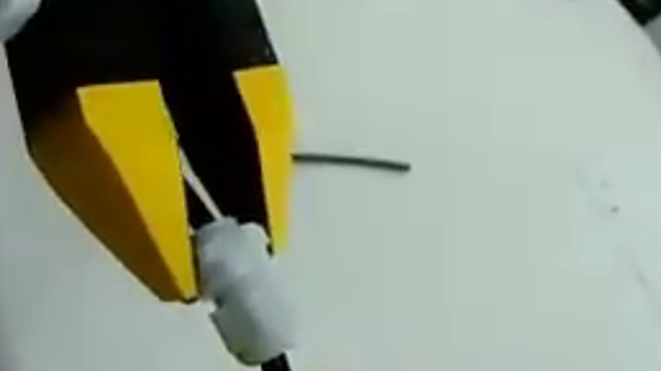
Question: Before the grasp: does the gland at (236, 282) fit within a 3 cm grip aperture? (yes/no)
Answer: Yes

